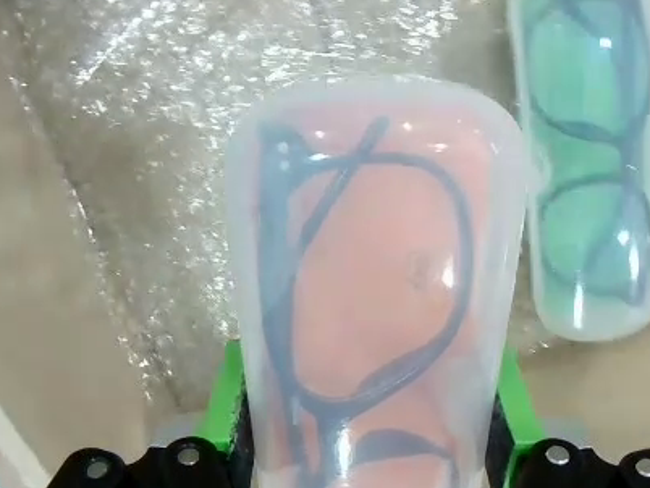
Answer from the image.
In camera coordinates, the surface at x=502, y=246 has a depth of 4.5 inches.
Seen from the camera, the surface at x=644, y=398 lies at a depth of 9.1 inches.
Relative to the camera, the surface at x=401, y=167 sits at a depth of 4.3 inches.
From where the picture was taken, the surface at x=144, y=173 is about 9.6 inches away.
The surface at x=489, y=290 is at a depth of 4.5 inches.
From the lens, the surface at x=178, y=422 is about 4.7 inches away.
Along the camera's viewing axis, the surface at x=450, y=248 is 4.4 inches out.
